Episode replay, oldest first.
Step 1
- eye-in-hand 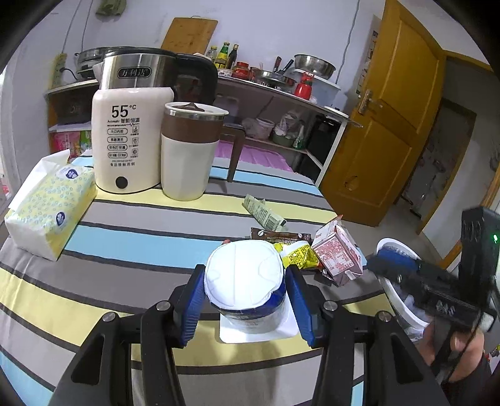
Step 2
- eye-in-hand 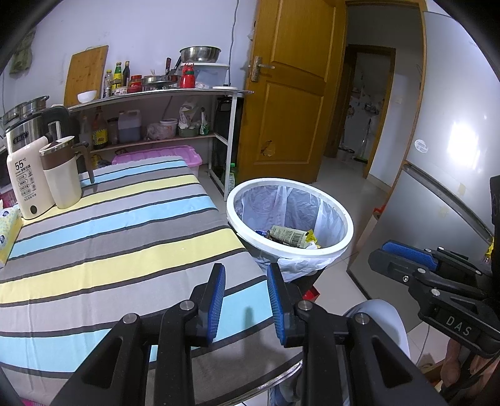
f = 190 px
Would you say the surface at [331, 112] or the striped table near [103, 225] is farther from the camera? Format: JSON {"result": "surface at [331, 112]"}
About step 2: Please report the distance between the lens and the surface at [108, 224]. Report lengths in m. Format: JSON {"result_m": 0.254}
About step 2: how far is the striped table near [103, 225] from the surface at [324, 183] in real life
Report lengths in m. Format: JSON {"result_m": 1.906}
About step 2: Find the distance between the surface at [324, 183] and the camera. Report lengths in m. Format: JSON {"result_m": 1.819}
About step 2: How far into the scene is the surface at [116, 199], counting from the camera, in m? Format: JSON {"result_m": 0.313}
